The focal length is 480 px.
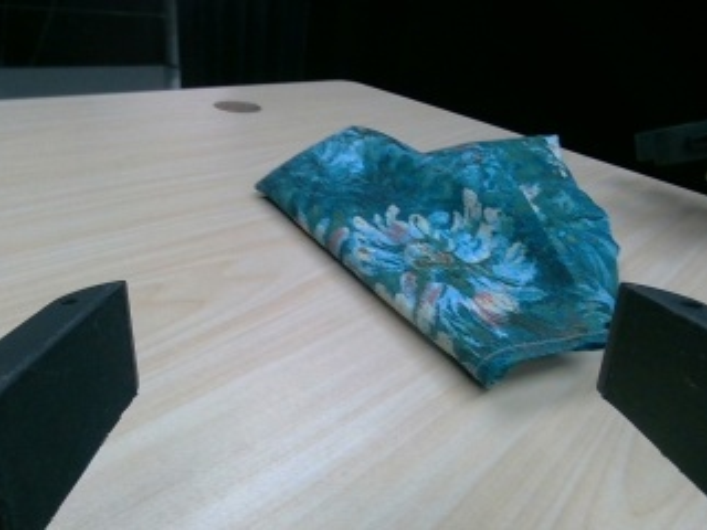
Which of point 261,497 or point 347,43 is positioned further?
point 347,43

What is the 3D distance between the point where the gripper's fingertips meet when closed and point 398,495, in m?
0.07

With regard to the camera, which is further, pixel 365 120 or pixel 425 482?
pixel 365 120

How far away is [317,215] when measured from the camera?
0.26 meters

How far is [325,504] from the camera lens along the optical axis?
0.14m

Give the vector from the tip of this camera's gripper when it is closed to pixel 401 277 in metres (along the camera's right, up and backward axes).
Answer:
(0.018, 0.001, -0.107)

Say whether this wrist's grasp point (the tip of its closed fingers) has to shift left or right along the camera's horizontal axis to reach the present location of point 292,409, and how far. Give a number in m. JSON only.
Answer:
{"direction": "left", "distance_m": 0.024}

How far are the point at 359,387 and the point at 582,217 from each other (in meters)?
0.18

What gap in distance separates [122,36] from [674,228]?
2.02 m

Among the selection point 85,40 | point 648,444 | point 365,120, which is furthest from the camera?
point 85,40

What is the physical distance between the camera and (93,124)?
1.288 ft

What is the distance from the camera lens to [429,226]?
0.26 meters

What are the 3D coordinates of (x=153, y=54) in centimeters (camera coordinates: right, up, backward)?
(-81.8, 86.3, -189.4)

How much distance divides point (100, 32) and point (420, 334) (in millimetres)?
2048

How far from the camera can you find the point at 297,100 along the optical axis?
561mm

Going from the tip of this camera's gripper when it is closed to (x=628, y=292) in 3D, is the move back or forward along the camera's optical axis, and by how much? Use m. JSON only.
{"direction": "back", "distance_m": 0.024}

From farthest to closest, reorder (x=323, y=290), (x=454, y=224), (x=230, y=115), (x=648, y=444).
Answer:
1. (x=230, y=115)
2. (x=454, y=224)
3. (x=323, y=290)
4. (x=648, y=444)

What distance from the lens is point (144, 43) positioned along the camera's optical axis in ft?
6.08

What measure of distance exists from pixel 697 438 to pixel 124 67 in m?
2.18

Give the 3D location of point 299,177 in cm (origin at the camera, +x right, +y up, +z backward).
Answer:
(-3.4, 5.3, -29.1)

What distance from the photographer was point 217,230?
10.34 inches

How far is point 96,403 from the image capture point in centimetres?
7.5

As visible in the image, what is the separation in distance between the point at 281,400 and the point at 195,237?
0.12 meters

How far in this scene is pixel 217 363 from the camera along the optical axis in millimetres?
176

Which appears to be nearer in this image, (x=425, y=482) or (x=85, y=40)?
(x=425, y=482)

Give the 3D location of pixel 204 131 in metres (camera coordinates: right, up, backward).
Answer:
(-0.131, 0.118, -0.412)

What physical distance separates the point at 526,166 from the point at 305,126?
0.713 feet
